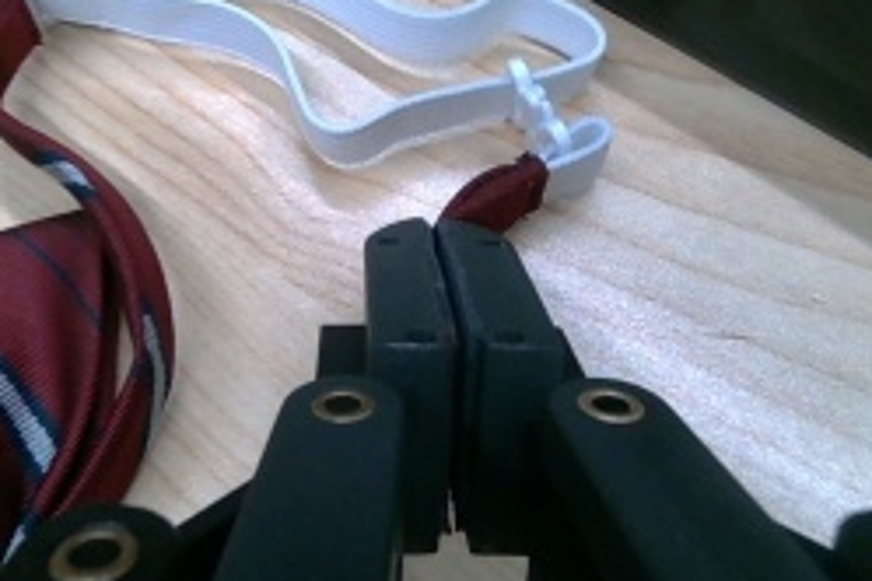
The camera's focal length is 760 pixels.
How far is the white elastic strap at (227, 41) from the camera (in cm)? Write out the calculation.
Actual size ≈ 9.5 cm
Endpoints: (32, 8), (564, 98)
Size in pixels = √((564 - 32)² + (98 - 8)²) = 540 px
Depth = focal length × actual size / size in pixels = 760 × 9.5 / 540 = 13.4 cm
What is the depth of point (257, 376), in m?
0.113
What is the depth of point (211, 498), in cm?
10.5
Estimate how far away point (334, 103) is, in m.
0.130
